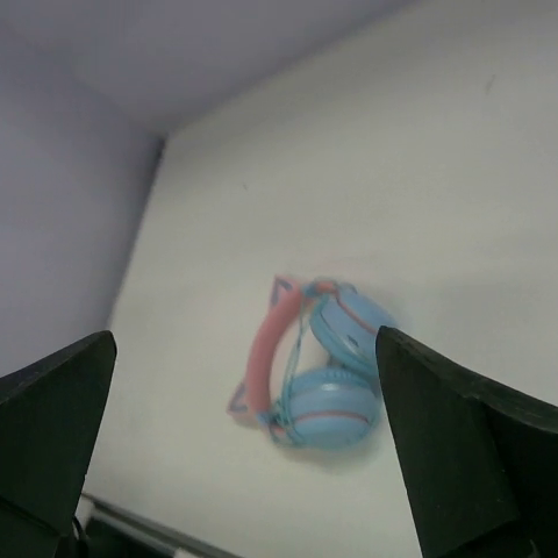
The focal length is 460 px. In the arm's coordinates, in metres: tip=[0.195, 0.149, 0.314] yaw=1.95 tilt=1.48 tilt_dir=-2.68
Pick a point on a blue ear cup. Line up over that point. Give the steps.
Blue ear cup: pixel (329, 406)
Spot straight below the gripper: (518, 469)
Offset right in the image: about -0.114 m
Offset up in the image: about 0.055 m
Image right, in the arm's axes = (cos(yaw), sin(yaw)) = (cos(1.95), sin(1.95)) = (-0.370, 0.929)
Image up, in the arm's axes = (-sin(yaw), cos(yaw)) = (-0.929, -0.370)
Move = offset right * image right + offset up * image up = -0.114 * (-0.370, 0.929) + 0.055 * (-0.929, -0.370) = (-0.009, -0.126) m
New position = tip + move = (0.195, 0.149) + (-0.009, -0.126) = (0.186, 0.023) m
Distance to move = sqrt((-0.009)^2 + (-0.126)^2) = 0.126 m
Lined up already (within 0.02 m)? 0.126 >= 0.02, so no
